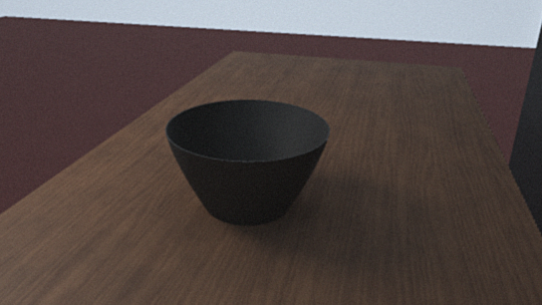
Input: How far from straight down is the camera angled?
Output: About 65 deg.
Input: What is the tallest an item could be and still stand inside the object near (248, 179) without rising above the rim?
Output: About 9 centimetres.
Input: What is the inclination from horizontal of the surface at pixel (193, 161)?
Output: About 75 deg.
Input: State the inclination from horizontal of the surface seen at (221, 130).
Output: About 69 deg.
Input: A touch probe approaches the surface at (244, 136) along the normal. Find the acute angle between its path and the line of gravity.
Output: About 67 deg.
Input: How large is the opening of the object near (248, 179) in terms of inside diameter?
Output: About 17 centimetres.
